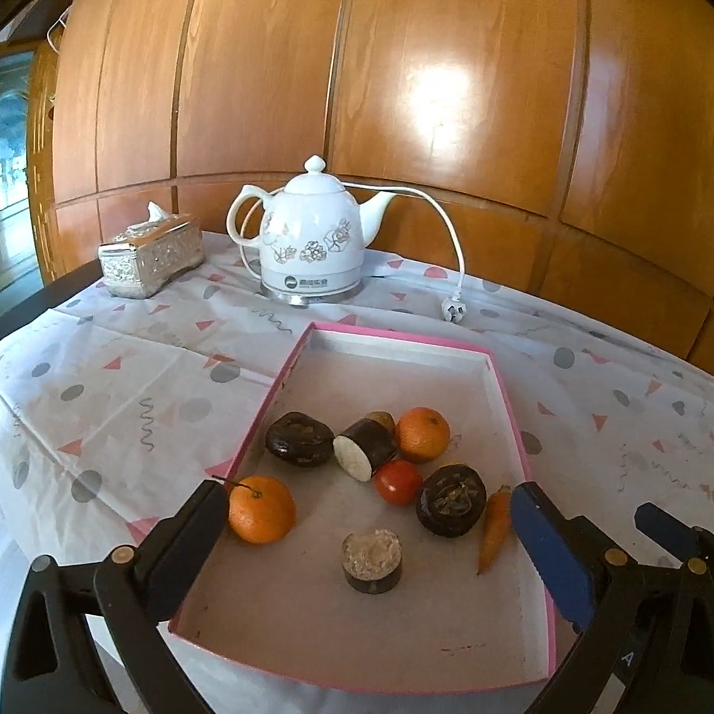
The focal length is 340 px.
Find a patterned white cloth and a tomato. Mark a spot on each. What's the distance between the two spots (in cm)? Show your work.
Patterned white cloth: at (101, 412), depth ≈ 24.4 cm
Tomato: at (397, 479), depth ≈ 20.2 cm
Difference in the image plane ≈ 27.2 cm
Depth difference = 24.4 - 20.2 = 4.2 cm
Straight-line distance = √(difference in the image plane² + depth difference²) = √(27.2² + 4.2²) = 27.5 cm
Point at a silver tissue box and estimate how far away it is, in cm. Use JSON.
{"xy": [156, 251], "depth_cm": 42.8}
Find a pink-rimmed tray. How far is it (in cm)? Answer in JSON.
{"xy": [278, 608], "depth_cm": 14.8}
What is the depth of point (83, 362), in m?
0.299
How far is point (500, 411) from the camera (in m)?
0.273
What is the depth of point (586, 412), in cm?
32.0
